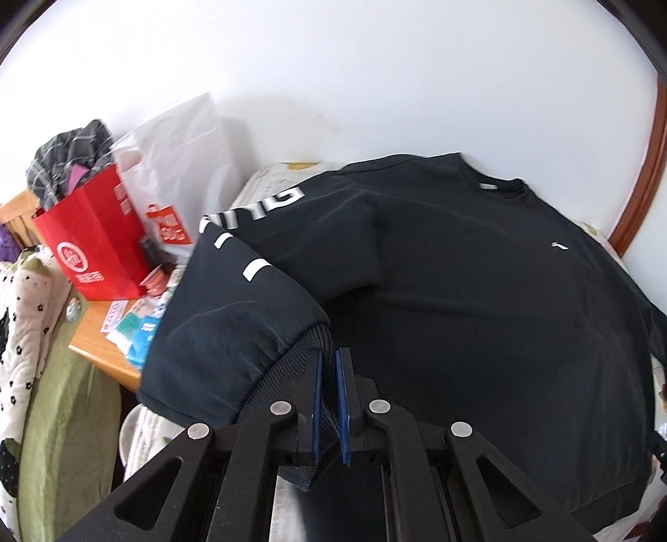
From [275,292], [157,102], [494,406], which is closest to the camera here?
[275,292]

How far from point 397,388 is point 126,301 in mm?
560

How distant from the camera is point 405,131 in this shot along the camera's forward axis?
412 mm

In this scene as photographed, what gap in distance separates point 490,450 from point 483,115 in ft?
1.666

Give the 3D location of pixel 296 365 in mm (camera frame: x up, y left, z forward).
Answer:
(-42, 17, 113)

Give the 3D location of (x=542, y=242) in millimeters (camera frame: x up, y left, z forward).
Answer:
(52, -339, 331)

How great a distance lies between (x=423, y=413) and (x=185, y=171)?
0.453 metres

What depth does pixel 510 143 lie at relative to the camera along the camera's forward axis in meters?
0.386

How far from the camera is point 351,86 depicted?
0.363m

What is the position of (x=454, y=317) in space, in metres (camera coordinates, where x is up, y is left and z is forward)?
(-0.041, -0.111, 0.223)

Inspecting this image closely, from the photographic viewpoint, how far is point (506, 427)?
6.01 inches

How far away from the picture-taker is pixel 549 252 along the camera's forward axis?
0.311 meters

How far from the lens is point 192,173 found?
37.4cm

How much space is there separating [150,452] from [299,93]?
0.516 m

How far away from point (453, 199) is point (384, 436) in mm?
391

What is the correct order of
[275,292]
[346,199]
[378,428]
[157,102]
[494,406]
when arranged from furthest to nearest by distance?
[157,102] → [346,199] → [494,406] → [275,292] → [378,428]

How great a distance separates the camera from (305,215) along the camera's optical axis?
0.295 meters

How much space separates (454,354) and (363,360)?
79 mm

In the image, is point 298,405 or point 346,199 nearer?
point 298,405

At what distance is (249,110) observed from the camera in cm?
39.7

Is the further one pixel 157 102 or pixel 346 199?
pixel 157 102

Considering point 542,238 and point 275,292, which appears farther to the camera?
point 542,238

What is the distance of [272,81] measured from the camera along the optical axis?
0.359m
